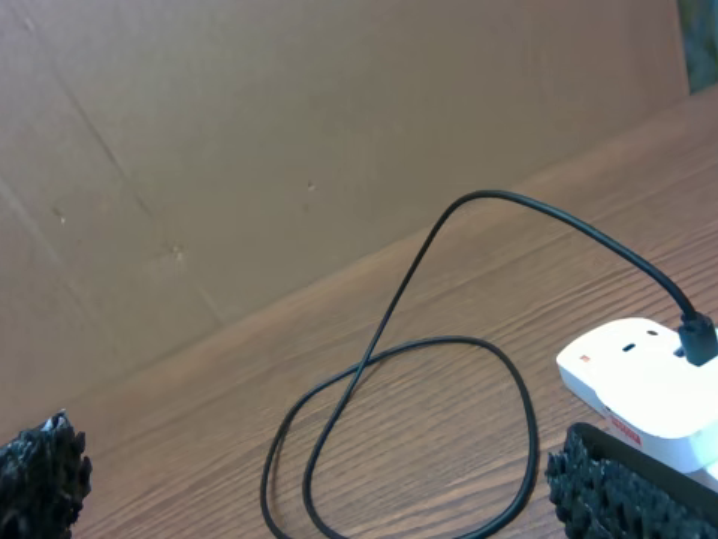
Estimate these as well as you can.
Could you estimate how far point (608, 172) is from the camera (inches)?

21.6 in

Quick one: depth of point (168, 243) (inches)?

23.8 in

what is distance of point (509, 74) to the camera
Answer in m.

0.580 m

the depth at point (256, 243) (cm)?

61.8 cm

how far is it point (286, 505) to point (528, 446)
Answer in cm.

16.9 cm

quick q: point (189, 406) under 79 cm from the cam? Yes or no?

yes

